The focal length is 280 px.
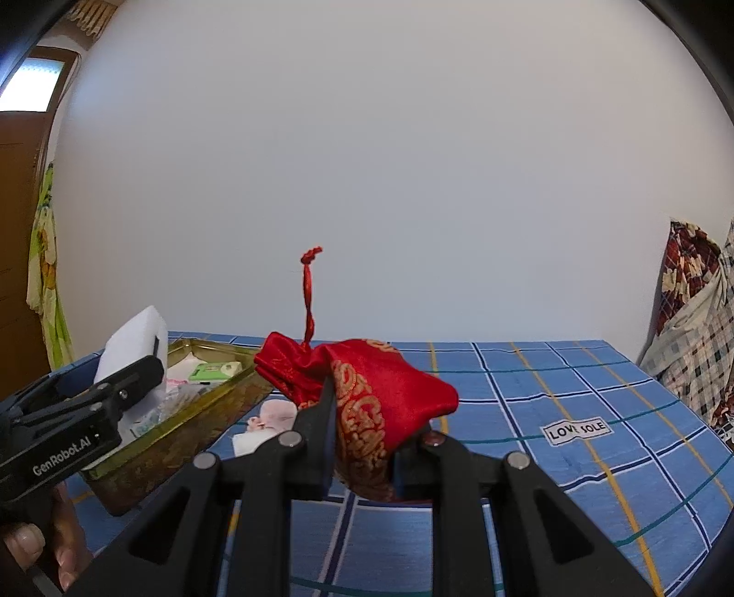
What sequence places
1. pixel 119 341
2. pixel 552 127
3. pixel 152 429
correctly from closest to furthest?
1. pixel 119 341
2. pixel 152 429
3. pixel 552 127

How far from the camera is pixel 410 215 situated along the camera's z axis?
459 millimetres

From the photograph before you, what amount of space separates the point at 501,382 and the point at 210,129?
2.426 feet

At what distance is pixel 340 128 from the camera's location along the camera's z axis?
0.432 meters

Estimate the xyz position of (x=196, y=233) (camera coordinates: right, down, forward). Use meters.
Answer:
(-0.356, -0.182, 0.533)

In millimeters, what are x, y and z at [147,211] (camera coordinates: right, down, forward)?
(-538, -267, 538)

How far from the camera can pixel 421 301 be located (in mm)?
498

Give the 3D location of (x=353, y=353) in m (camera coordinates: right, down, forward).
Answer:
(-0.002, 0.015, 0.114)

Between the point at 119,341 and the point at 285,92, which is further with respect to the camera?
the point at 285,92

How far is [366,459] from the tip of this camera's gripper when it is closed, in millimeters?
47

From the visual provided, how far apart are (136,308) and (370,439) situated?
0.833m

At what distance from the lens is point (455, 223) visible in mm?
450

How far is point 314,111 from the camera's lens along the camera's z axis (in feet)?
1.401

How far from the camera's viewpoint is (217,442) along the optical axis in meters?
0.248

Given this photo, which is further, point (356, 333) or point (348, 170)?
point (356, 333)

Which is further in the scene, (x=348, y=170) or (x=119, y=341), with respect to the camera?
(x=348, y=170)

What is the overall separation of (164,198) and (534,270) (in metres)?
0.826

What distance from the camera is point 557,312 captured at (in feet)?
1.497

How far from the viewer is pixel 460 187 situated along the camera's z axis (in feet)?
1.410

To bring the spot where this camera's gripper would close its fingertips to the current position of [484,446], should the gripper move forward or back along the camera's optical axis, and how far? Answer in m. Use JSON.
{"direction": "forward", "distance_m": 0.104}

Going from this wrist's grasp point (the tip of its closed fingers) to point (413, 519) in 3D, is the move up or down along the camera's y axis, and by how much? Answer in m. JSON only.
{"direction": "down", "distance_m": 0.112}

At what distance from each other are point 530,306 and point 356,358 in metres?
0.485

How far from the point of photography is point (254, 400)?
12.67 inches

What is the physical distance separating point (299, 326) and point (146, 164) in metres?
0.607

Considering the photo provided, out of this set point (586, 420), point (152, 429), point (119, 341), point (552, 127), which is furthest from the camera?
point (552, 127)

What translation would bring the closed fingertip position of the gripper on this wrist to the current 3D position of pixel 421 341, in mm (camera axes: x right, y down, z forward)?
(118, 12, 386)

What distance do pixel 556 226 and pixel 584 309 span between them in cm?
18.4
